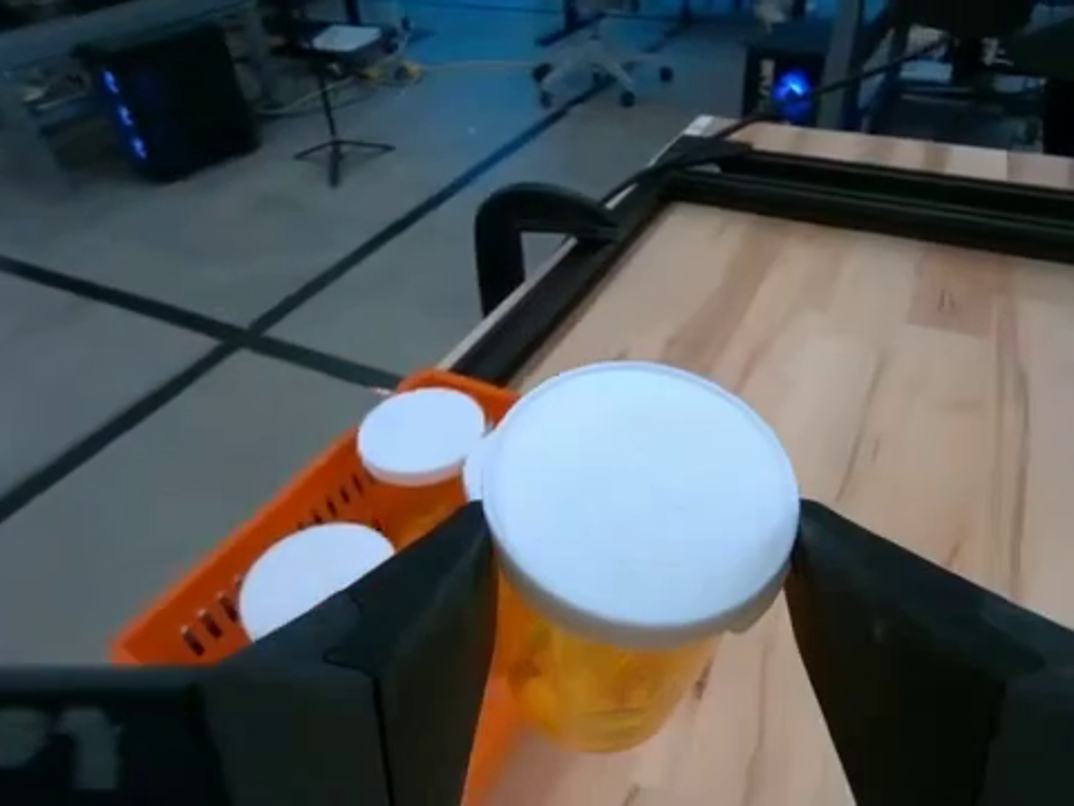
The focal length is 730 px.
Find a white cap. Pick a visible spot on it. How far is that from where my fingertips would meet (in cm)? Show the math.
Where the fingertips would meet: pixel (650, 539), depth: about 11.0 cm
White cap: pixel (638, 478), depth: about 9.8 cm
Forward = object depth - fingertip depth = 9.8 - 11.0 = -1.2 cm
Right of the fingertips: about -0.3 cm
Down from the fingertips: about -1.0 cm
Distance = sqrt(forward^2 + right^2 + down^2) = sqrt((-1.2)^2 + (-0.3)^2 + (-1.0)^2) = 1.6 cm
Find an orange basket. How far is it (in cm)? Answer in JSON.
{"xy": [186, 630], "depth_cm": 21.7}
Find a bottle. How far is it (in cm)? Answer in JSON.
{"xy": [421, 433], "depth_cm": 25.1}
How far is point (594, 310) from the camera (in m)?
0.437
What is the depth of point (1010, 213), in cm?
49.4
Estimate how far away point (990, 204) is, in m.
0.495
